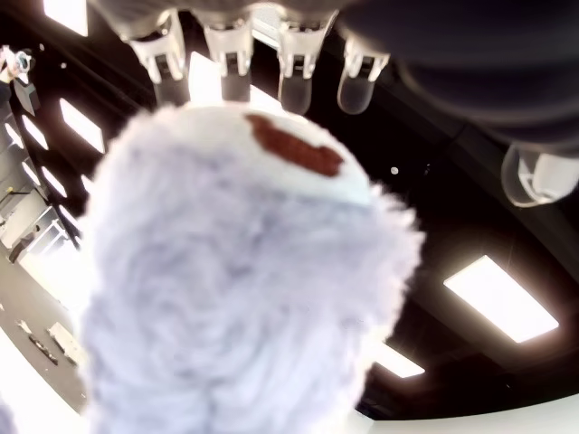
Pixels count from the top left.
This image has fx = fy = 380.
[request] I'd like the distance from the camera to pixel <43, 391>. Measure in cm. Digits only.
[reply] 33.6
